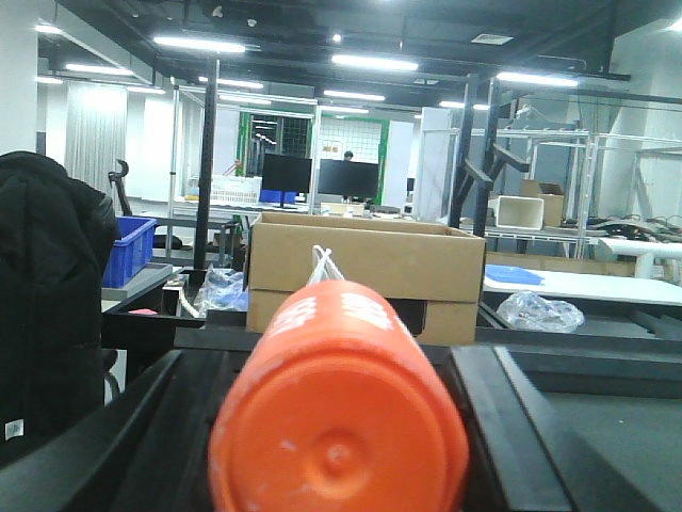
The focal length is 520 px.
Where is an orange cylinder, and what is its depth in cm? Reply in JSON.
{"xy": [341, 428], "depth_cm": 8.0}
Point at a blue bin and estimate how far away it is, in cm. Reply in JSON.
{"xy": [127, 251], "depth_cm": 143.0}
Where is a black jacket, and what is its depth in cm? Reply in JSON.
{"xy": [49, 299], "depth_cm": 94.1}
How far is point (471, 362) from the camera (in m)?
0.095
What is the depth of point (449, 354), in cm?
9.7
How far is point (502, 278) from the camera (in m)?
2.136
